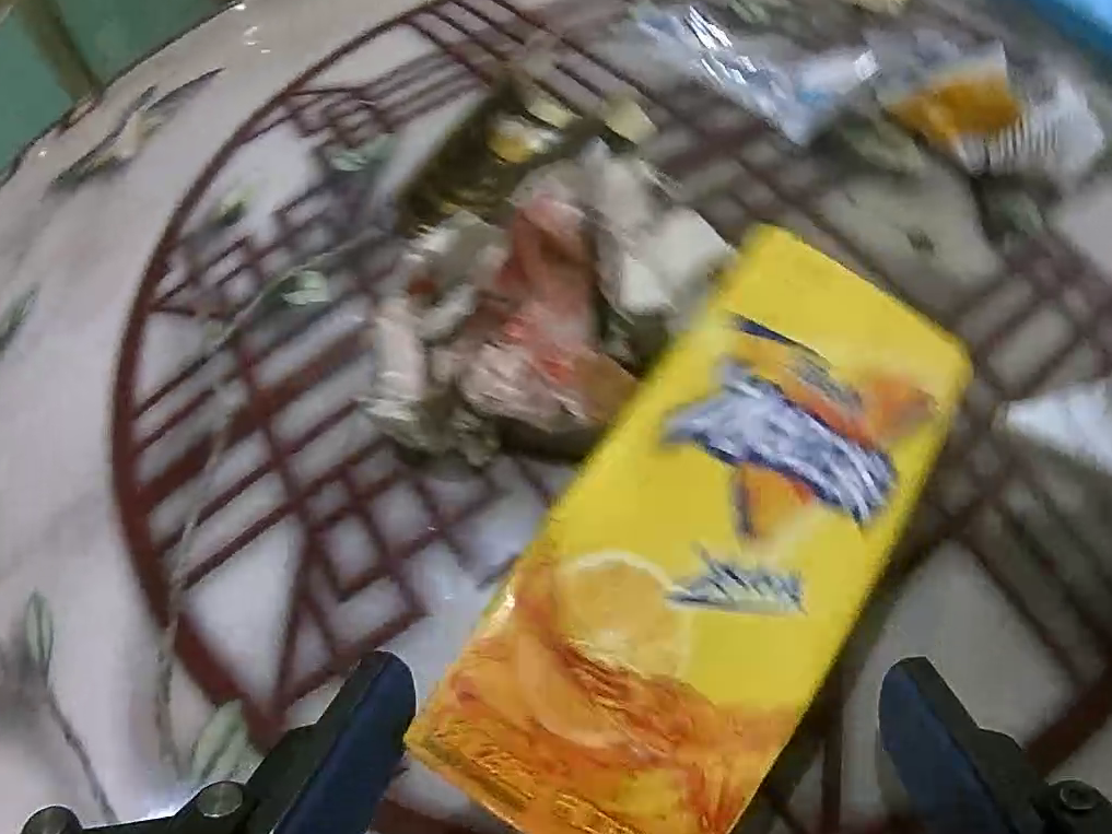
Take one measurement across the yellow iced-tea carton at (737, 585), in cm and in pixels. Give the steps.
True size ~ 5.6 cm
Endpoints: (576, 479), (838, 651)
Apparent size = sqrt((838 - 576)**2 + (651 - 479)**2) = 313 px
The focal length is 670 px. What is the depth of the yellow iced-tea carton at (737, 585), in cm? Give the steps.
Distance = focal length * true size / apparent size = 670 * 5.6 / 313 = 12.0 cm
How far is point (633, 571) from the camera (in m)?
0.114
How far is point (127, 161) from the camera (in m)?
0.264
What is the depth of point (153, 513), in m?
0.173
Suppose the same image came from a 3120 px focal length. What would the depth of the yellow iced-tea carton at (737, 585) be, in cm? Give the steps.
Distance = focal length * true size / apparent size = 3120 * 5.6 / 313 = 55.8 cm
